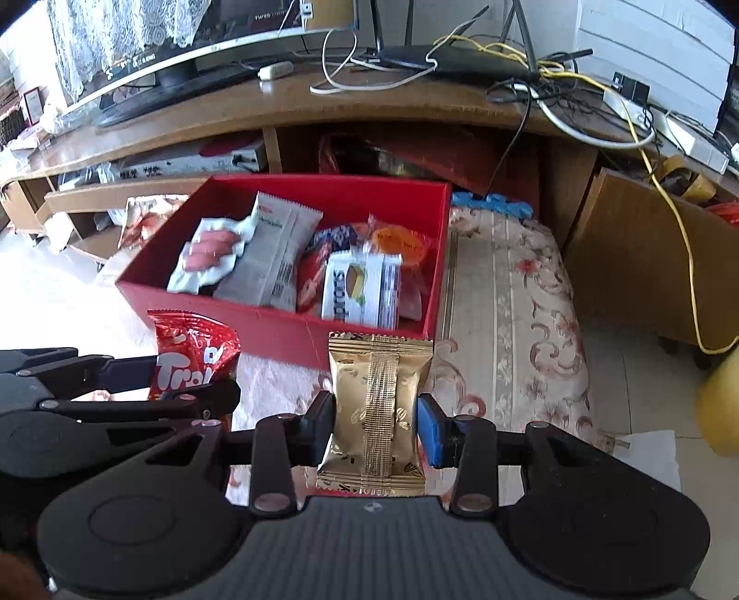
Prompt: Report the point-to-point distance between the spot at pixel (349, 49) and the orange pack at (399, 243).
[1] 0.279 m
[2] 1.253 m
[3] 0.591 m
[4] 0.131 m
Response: [3]

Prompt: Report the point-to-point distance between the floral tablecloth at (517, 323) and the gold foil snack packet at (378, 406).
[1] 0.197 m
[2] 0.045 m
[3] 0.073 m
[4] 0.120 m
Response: [1]

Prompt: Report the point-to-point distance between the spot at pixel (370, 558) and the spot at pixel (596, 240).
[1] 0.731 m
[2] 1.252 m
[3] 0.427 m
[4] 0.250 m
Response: [3]

